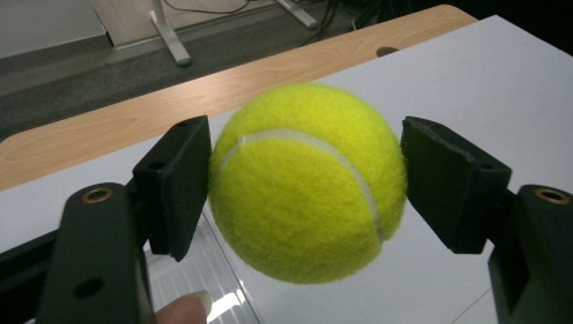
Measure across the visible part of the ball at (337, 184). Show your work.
True size ≈ 5.9 cm
Opposite edges: (210, 184), (406, 184)
Size in pixels = 406 − 210 = 196 px
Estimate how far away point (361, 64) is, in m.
0.435
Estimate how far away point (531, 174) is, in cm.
33.2
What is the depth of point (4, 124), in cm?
119.1
